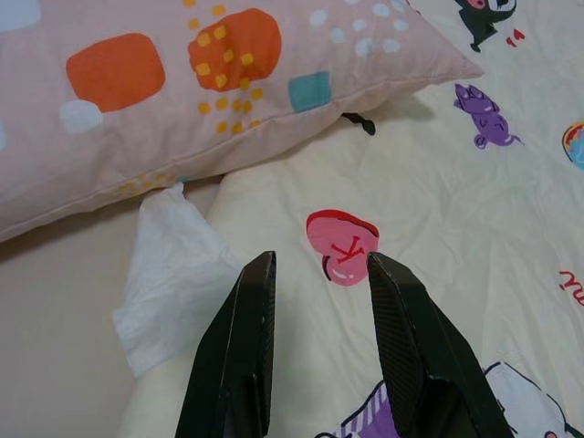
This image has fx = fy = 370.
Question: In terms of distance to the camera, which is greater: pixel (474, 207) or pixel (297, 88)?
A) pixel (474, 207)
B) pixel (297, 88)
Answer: A

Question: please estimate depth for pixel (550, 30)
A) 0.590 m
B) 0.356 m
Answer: A

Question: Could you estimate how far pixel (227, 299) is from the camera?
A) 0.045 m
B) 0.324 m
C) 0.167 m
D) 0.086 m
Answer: D

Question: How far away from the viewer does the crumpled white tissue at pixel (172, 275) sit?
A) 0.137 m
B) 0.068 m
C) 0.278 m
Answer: C

